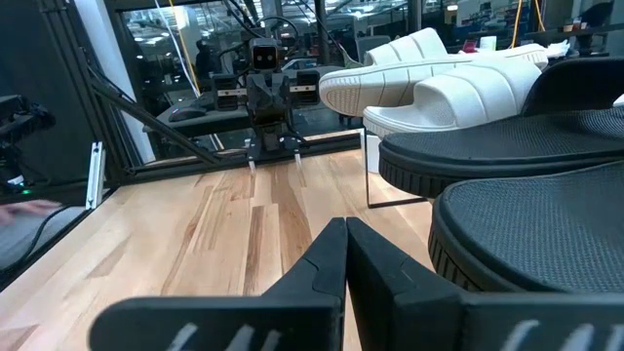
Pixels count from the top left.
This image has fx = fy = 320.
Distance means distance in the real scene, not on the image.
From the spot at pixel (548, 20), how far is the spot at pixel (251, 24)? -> 478.9cm
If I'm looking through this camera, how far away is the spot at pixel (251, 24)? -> 60.8cm
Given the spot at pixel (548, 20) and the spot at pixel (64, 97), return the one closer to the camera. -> the spot at pixel (64, 97)
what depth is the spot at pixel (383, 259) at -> 7.3cm
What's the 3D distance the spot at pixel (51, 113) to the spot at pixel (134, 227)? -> 32.9cm
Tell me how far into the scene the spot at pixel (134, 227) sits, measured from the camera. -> 53.1cm
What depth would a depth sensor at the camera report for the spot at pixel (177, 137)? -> 71.3cm
